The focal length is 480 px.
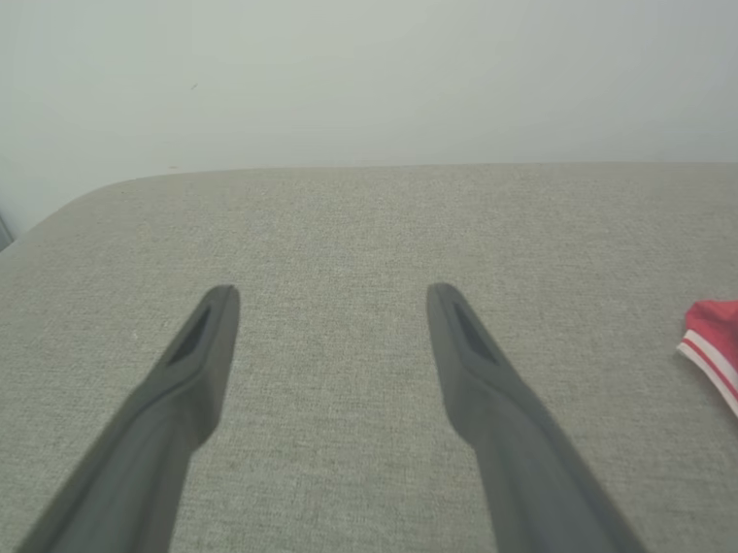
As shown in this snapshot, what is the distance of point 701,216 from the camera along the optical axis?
324 millimetres

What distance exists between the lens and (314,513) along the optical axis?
7.13 inches

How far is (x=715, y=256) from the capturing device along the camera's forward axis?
28.5 cm

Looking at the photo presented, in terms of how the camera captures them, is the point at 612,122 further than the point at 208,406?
Yes

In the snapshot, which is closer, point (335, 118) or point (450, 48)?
point (450, 48)

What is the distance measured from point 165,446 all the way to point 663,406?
0.693 feet

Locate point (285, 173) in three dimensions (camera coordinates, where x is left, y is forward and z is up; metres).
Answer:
(0.083, 0.464, 0.103)

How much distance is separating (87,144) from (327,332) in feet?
1.984

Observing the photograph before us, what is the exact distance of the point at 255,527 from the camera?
179mm

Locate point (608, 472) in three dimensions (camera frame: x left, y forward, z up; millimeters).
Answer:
(-93, 187, -77)

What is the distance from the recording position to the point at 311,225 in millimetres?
352

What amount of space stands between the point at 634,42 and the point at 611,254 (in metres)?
0.357

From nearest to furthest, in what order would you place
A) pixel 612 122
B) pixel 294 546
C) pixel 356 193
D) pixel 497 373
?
pixel 497 373 → pixel 294 546 → pixel 356 193 → pixel 612 122

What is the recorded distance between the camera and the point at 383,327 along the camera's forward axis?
0.255 metres

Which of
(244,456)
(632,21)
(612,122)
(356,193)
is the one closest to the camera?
(244,456)

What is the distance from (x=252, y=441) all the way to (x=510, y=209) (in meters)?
0.247

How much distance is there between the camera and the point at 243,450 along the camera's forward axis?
202mm

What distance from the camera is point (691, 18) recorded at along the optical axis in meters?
0.493

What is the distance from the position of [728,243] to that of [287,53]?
0.485m

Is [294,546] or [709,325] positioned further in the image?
[709,325]

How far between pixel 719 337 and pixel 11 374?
1.171 feet

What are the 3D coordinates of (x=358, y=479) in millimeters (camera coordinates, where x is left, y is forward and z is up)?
(4, 191, -81)

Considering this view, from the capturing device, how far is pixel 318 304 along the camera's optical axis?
27.4 cm
